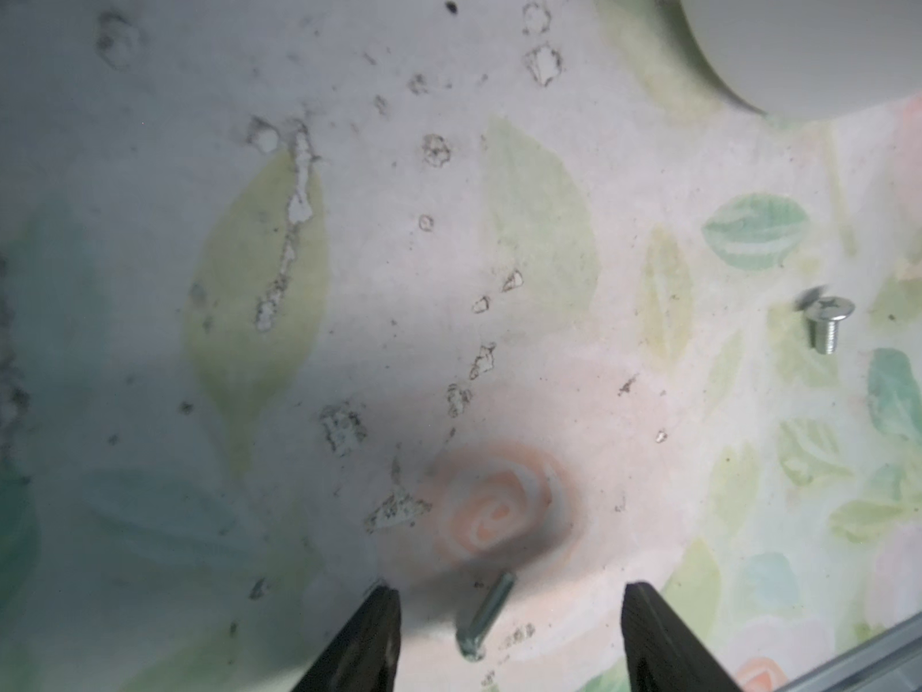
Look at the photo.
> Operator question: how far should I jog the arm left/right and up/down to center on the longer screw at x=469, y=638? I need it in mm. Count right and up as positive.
(-13, -26)
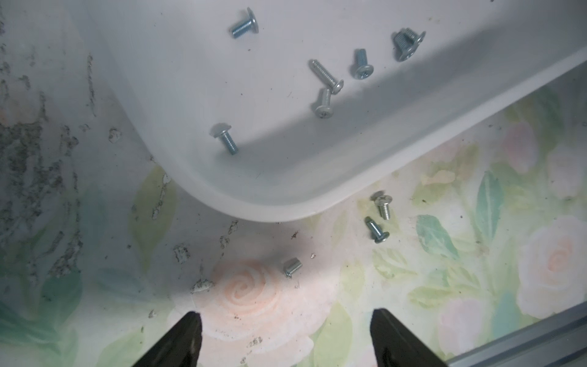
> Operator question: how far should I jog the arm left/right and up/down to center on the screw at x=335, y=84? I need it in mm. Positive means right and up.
(31, 88)
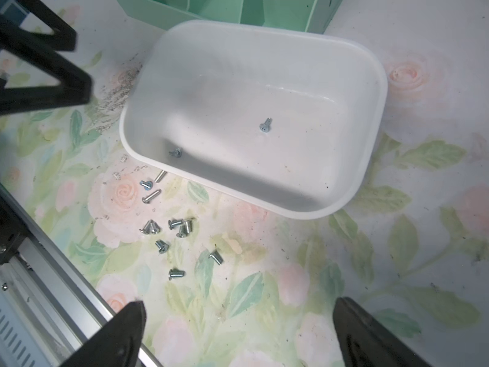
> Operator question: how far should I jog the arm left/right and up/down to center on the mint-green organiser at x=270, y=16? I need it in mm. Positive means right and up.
(48, 158)
